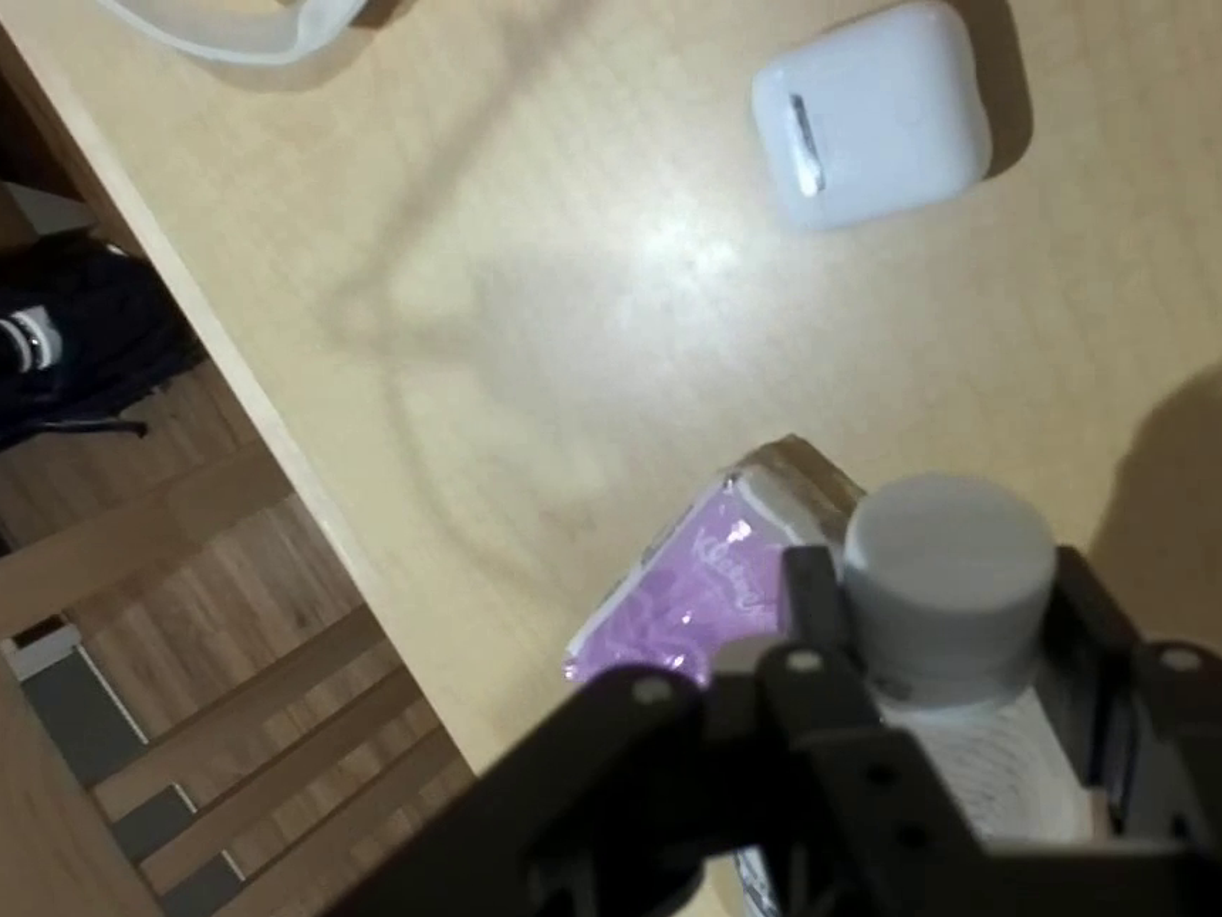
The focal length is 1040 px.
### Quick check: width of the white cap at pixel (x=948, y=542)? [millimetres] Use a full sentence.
The physical width of the white cap at pixel (x=948, y=542) comes out to 30 mm.

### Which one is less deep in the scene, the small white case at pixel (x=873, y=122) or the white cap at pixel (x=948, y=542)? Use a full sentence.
Between the white cap at pixel (x=948, y=542) and the small white case at pixel (x=873, y=122), the nearer to the camera turns out to be the white cap.

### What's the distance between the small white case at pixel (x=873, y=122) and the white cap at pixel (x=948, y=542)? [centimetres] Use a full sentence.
As the crow flies, the small white case at pixel (x=873, y=122) to the white cap at pixel (x=948, y=542) is 12.0 cm.

